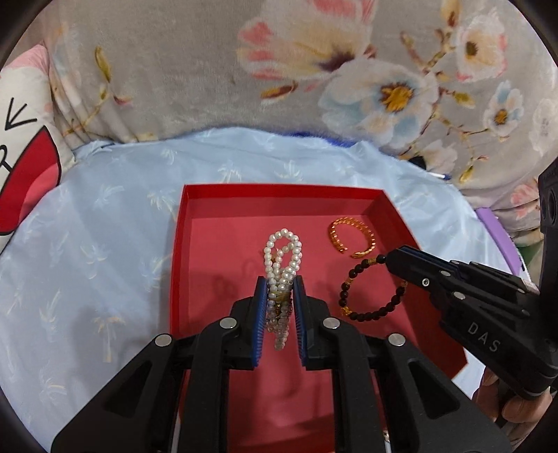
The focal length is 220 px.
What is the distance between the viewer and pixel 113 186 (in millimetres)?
219

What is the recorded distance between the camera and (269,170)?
0.28 metres

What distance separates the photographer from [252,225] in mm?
239

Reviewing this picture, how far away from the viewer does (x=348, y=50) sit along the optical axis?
21.6 centimetres

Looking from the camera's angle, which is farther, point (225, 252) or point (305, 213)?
point (305, 213)

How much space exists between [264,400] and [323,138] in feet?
1.26

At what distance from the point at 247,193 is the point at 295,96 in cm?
19.2

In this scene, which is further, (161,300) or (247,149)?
(247,149)

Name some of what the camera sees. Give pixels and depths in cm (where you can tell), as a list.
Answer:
- red tray (283, 193): 23.2 cm
- pearl bracelet (284, 256)
- dark bead bracelet (370, 291)
- pale blue cloth (91, 244)
- grey flowered blanket (167, 70): 21.9 cm

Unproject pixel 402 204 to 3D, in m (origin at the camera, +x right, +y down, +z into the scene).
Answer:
(0.194, -0.035, 0.298)

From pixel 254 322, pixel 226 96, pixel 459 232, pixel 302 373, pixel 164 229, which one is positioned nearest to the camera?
pixel 254 322

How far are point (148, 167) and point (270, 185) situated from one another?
0.594 feet

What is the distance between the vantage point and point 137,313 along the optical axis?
0.15 m

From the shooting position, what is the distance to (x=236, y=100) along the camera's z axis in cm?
29.0

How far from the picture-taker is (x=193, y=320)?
0.16 metres

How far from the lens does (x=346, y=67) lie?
0.794ft

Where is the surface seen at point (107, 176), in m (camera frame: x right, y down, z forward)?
(-0.244, -0.071, 0.227)

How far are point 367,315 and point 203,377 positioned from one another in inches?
7.21
